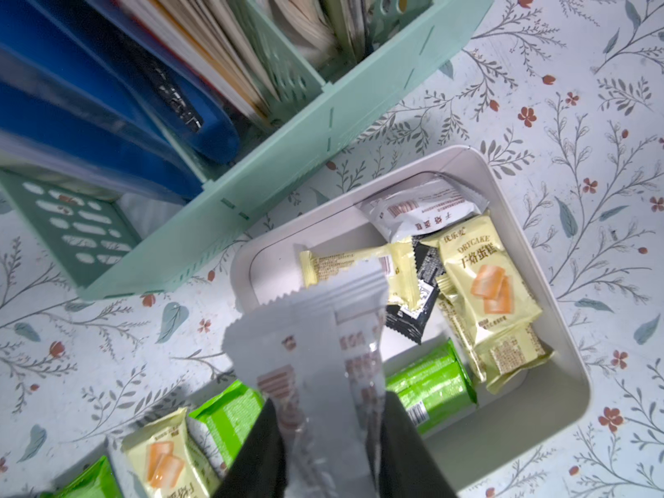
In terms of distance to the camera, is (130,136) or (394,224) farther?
(394,224)

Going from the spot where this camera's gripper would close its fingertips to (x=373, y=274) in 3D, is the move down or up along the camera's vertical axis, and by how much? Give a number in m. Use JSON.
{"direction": "up", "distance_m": 0.043}

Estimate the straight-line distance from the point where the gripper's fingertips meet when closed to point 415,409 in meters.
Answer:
0.156

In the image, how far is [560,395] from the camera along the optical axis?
20.2cm

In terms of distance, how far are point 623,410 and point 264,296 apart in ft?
1.016

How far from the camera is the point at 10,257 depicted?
22.1cm

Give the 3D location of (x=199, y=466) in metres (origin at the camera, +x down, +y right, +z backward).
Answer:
(0.148, -0.096, -0.201)

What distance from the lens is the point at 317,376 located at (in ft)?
0.254

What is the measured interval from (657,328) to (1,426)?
537 millimetres

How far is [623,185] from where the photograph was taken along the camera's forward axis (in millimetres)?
251

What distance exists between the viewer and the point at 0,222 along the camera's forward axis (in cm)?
22.3

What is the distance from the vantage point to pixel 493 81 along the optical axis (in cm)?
25.3

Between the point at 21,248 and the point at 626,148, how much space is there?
52.3cm

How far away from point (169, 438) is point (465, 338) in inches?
9.14

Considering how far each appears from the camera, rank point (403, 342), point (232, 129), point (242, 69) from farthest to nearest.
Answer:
point (403, 342)
point (232, 129)
point (242, 69)

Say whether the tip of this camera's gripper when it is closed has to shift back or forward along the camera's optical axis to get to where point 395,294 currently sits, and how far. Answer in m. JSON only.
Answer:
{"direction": "forward", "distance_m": 0.116}

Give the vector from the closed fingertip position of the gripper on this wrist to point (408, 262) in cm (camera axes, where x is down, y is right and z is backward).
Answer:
(-4.1, 5.9, -11.7)

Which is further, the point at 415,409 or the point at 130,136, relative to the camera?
the point at 415,409

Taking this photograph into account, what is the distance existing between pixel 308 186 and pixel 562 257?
225 millimetres

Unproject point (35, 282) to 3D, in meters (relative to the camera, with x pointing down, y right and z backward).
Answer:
(0.025, -0.238, -0.220)

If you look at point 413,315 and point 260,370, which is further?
point 413,315

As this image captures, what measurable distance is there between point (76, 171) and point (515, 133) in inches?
12.22

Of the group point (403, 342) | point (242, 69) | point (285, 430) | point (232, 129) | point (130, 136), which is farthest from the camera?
point (403, 342)

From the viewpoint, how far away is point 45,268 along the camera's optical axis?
0.221 m

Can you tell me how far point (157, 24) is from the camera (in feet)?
0.376

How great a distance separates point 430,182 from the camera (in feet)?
0.692

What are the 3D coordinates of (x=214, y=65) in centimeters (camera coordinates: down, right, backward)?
(-9.1, -6.3, -14.8)
